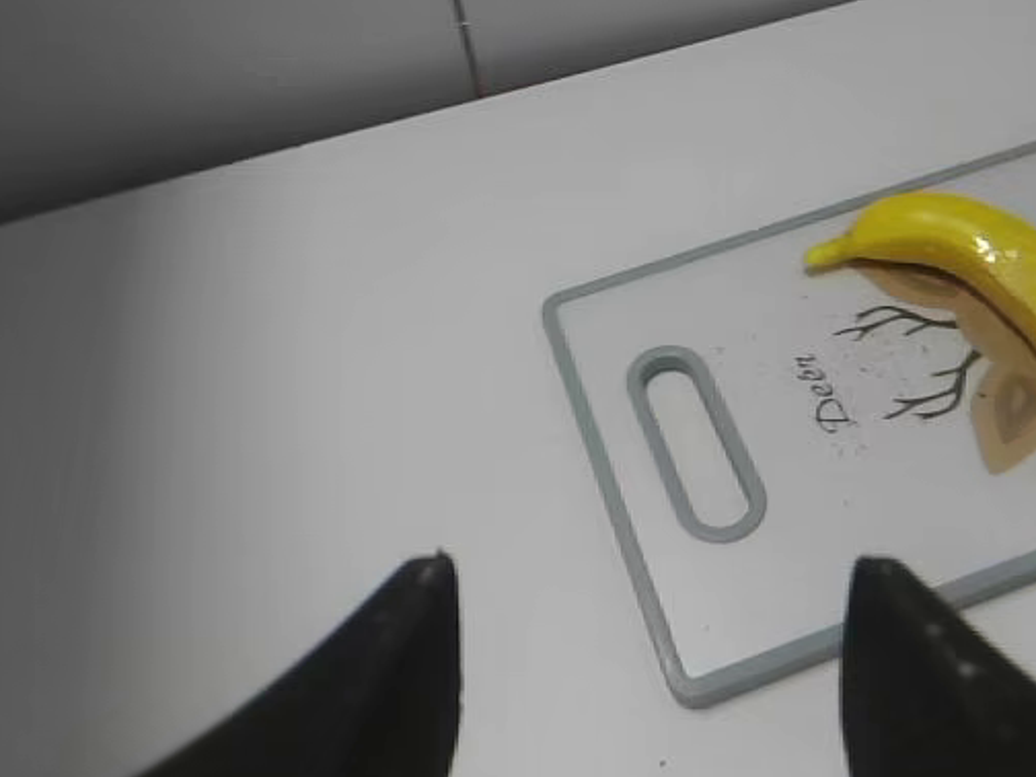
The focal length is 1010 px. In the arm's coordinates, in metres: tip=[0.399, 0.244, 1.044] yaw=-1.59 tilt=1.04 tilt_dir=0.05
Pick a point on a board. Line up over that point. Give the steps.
Board: at (627, 521)
Going straight down, the gripper lands: below the image
Offset right in the image ≈ -0.036 m
Offset up in the image ≈ 0.174 m
Image right, in the arm's axes = (cos(yaw), sin(yaw)) = (cos(-1.59), sin(-1.59)) = (-0.019, -1.000)
Image up, in the arm's axes = (-sin(yaw), cos(yaw)) = (1.000, -0.019)
Move = offset right × image right + offset up × image up = -0.036 × (-0.019, -1.000) + 0.174 × (1.000, -0.019) = (0.175, 0.033) m
New position = tip + move = (0.399, 0.244) + (0.175, 0.033) = (0.574, 0.277) m
Length of the move = √(0.175² + 0.033²) = 0.178 m
Lined up before moving (within 0.02 m)? 0.178 ≥ 0.02, so no
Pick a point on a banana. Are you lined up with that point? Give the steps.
Banana: at (1028, 299)
Going straight down, the gripper lands: below the image
Offset right in the image ≈ 0.147 m
Offset up in the image ≈ 0.260 m
Image right, in the arm's axes = (cos(yaw), sin(yaw)) = (cos(-1.59), sin(-1.59)) = (-0.019, -1.000)
Image up, in the arm's axes = (-sin(yaw), cos(yaw)) = (1.000, -0.019)
Move = offset right × image right + offset up × image up = 0.147 × (-0.019, -1.000) + 0.260 × (1.000, -0.019) = (0.257, -0.152) m
New position = tip + move = (0.399, 0.244) + (0.257, -0.152) = (0.656, 0.092) m
Length of the move = √(0.257² + (-0.152)²) = 0.299 m
Lined up (within 0.02 m)? 0.299 ≥ 0.02, so no
